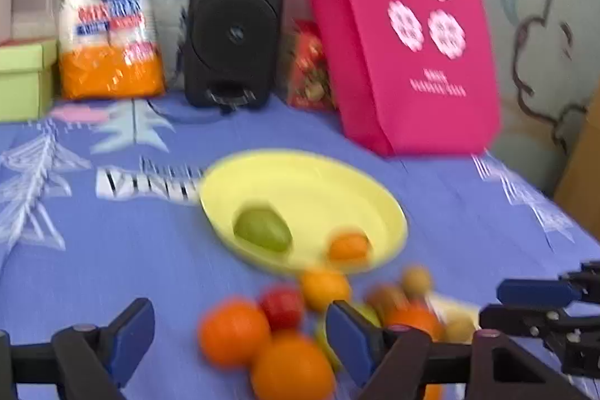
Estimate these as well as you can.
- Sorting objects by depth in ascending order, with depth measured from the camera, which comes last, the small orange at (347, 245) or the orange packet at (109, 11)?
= the orange packet
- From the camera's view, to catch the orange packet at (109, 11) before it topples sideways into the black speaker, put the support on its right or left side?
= right
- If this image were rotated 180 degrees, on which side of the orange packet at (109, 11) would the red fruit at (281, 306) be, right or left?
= left
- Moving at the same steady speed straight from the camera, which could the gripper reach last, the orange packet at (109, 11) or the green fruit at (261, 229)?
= the orange packet
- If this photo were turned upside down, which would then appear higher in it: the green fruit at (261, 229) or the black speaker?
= the green fruit
